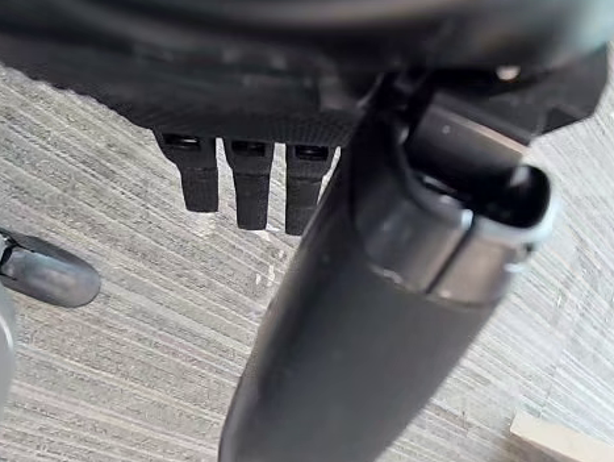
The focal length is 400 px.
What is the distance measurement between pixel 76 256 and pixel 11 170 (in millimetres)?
138

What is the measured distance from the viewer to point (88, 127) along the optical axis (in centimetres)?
59.4

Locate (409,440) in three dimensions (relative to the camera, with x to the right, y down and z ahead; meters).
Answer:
(0.223, 0.455, 0.849)

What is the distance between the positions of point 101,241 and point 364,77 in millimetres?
627

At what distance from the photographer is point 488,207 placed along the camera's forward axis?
0.203ft

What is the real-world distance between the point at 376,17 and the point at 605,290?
1467 millimetres

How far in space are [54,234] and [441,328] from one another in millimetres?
632

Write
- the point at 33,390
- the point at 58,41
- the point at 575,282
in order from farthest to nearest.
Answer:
the point at 575,282 → the point at 33,390 → the point at 58,41

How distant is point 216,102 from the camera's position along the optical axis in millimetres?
64

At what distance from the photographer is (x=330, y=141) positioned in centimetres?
8.7

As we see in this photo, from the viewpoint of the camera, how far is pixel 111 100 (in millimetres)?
70

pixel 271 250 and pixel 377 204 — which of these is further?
pixel 271 250

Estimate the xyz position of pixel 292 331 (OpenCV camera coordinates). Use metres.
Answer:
(-0.003, 0.019, 0.074)

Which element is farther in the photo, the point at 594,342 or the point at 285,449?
the point at 594,342

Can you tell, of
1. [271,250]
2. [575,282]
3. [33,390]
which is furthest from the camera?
[575,282]

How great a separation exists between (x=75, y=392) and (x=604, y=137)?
1.472 metres

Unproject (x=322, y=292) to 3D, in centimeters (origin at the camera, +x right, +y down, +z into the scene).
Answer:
(0.3, 1.1, 6.8)

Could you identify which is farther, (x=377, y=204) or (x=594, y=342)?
(x=594, y=342)

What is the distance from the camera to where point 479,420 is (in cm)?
94.2

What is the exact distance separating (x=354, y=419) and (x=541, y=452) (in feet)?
4.188

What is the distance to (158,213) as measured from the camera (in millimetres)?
635

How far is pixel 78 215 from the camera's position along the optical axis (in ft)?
1.923

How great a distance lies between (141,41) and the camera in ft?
0.169
